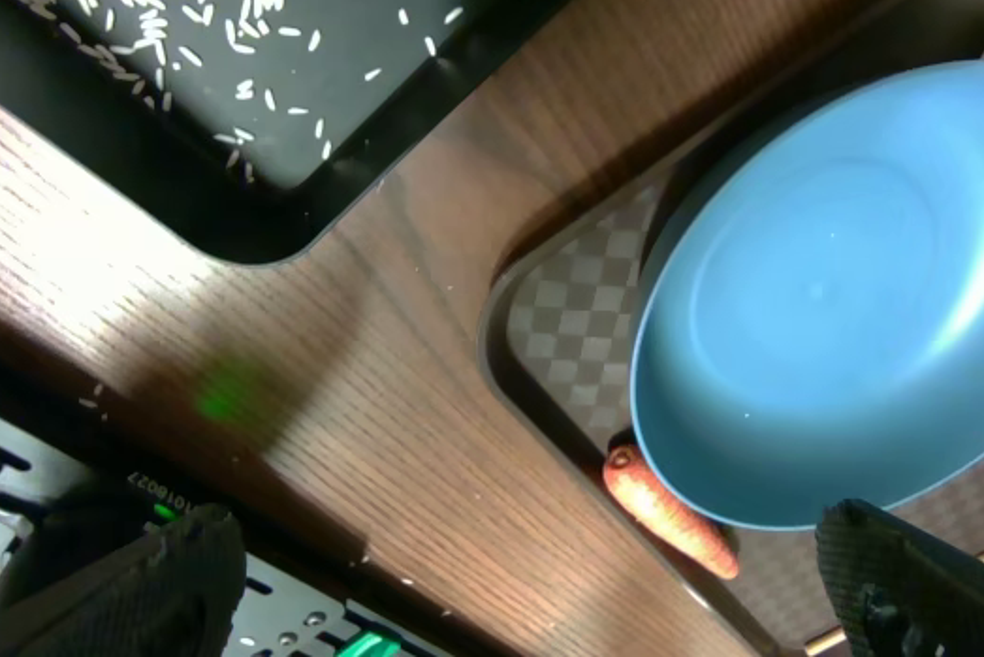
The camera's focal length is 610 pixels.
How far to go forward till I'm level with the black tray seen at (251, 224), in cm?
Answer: 12.0 cm along the approach axis.
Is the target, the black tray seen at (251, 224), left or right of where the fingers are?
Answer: Left!
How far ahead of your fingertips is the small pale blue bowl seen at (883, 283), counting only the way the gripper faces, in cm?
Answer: About 18.1 cm.
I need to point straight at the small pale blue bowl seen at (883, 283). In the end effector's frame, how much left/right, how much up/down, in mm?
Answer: Move the gripper 161 mm to the right and 33 mm down.
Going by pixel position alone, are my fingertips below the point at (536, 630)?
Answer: No.
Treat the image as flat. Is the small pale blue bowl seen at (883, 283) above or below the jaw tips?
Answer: The small pale blue bowl seen at (883, 283) appears above the jaw tips in the image.
